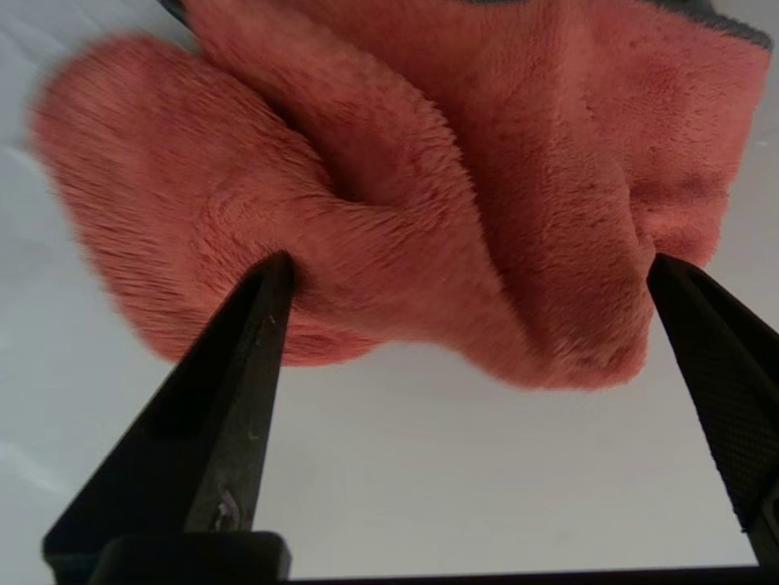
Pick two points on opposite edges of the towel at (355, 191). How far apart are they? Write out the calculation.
Physical size ≈ 17.4 cm
Edges: (57, 191), (727, 191)
Size in the image = 727 − 57 = 670 px
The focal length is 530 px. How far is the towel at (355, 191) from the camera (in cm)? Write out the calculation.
Distance from the camera = focal length × physical size / size in the image = 530 × 17.4 / 670 = 13.8 cm
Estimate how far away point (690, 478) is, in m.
0.224
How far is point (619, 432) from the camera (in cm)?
20.9
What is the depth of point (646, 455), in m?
0.215
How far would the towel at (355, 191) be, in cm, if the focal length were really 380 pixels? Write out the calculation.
Distance from the camera = focal length × physical size / size in the image = 380 × 17.4 / 670 = 9.9 cm
